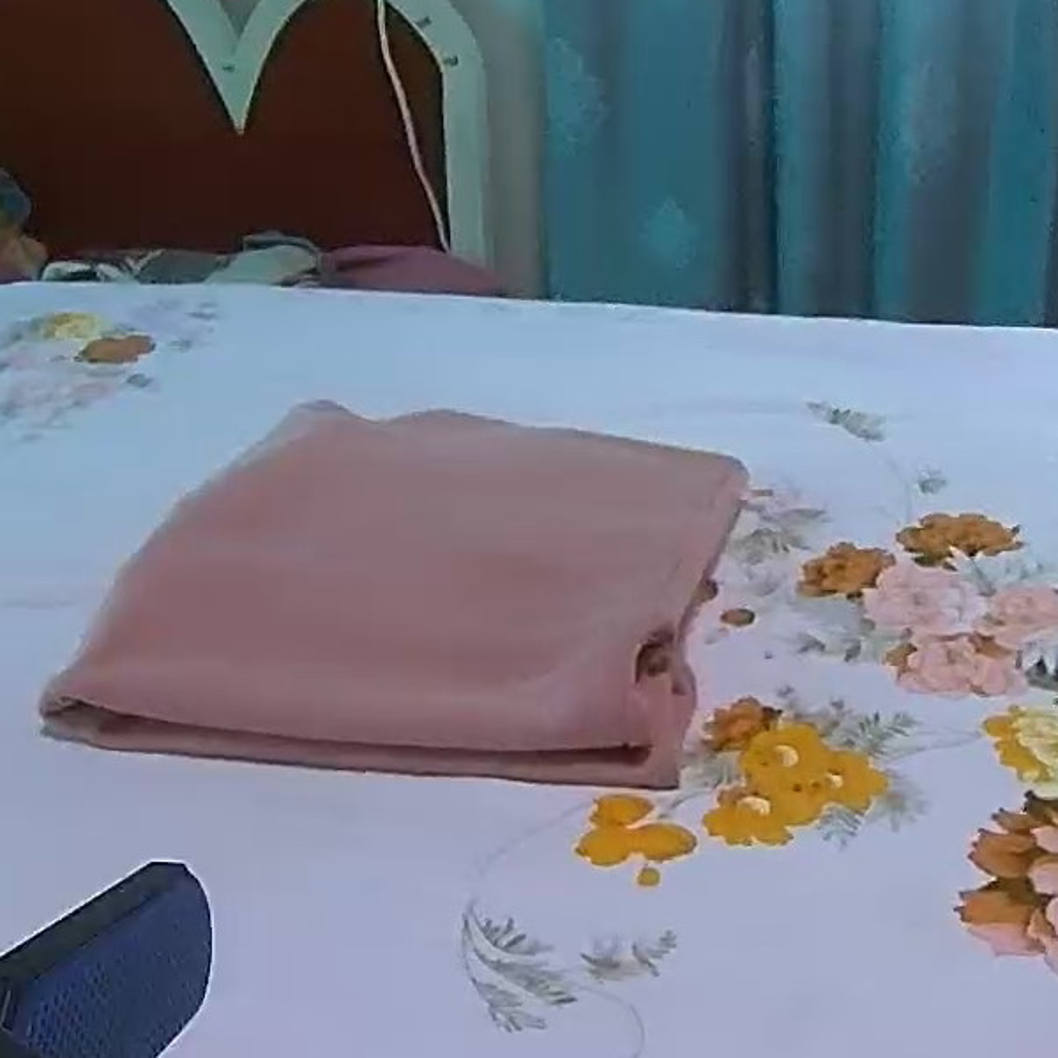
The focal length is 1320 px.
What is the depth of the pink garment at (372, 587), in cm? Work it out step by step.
Real size: about 23.6 cm
Endpoints: (126, 568), (690, 613)
Size in the image = sqrt((690 - 126)^2 + (613 - 568)^2) = 566 px
Depth = focal length * real size / size in the image = 1320 * 23.6 / 566 = 55.0 cm
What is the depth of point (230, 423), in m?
0.75
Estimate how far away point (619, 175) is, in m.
1.68
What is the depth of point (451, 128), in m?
1.75
